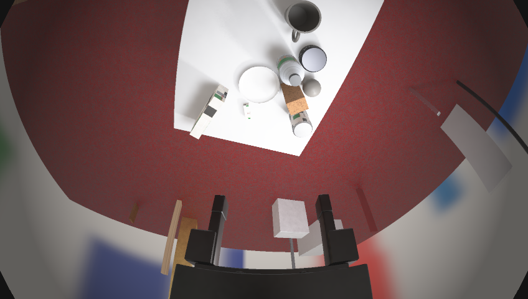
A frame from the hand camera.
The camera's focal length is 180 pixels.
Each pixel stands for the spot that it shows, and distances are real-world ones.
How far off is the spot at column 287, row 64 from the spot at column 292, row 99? About 97 millimeters.
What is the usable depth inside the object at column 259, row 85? About 12 millimeters.
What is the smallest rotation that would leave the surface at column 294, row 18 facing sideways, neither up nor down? About 90 degrees.
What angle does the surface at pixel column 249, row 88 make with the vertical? About 90 degrees.
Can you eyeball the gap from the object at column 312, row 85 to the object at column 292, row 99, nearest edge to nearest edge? About 7 millimeters.
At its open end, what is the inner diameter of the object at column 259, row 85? About 131 millimeters.
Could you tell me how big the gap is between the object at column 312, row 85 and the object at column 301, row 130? About 49 millimeters.
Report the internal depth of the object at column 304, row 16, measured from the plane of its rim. About 98 millimeters.
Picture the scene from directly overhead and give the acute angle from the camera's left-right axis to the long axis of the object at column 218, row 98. About 51 degrees.
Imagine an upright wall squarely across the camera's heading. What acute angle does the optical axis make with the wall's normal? About 47 degrees.
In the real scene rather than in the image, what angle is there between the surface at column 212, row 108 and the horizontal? About 0 degrees.
